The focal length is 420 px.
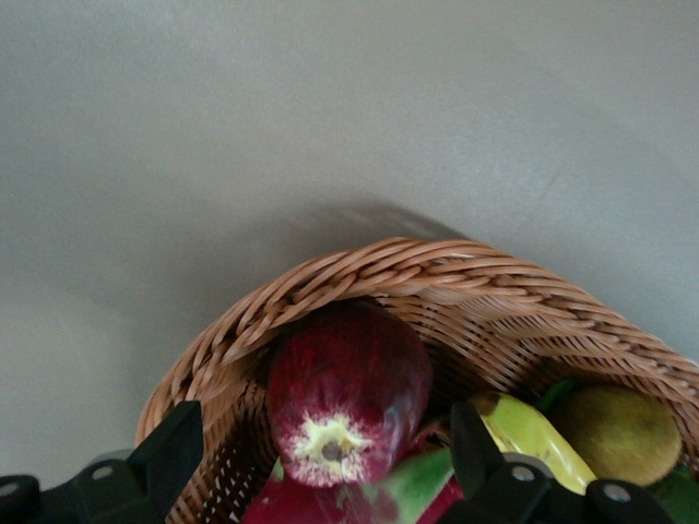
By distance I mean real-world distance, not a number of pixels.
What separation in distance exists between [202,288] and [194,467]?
0.336ft

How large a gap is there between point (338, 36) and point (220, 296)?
0.142m

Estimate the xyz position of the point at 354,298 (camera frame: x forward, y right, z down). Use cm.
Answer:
(19.2, 0.1, 1.4)

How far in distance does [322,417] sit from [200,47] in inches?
6.67

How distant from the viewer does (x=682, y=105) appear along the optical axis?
222 mm

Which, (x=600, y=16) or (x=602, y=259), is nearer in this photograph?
(x=600, y=16)

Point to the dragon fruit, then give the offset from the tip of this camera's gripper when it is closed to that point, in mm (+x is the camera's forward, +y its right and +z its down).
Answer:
(365, 500), offset (6, 15, 33)

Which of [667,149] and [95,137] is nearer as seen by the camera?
[95,137]

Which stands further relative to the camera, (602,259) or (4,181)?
(602,259)

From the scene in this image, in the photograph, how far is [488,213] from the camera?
0.229m

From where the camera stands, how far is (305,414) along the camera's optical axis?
0.151 meters

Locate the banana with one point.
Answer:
(535, 438)

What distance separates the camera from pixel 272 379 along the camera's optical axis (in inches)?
6.67

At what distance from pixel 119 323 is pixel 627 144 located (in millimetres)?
289

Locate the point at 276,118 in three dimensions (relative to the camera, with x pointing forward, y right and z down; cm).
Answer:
(20.3, -3.7, -7.1)

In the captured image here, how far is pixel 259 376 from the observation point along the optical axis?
22.4 centimetres

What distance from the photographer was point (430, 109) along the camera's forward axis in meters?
0.210

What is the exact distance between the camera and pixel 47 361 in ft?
0.746

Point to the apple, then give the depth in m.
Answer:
(347, 392), 0.152 m

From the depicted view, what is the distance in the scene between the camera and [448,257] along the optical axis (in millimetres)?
163
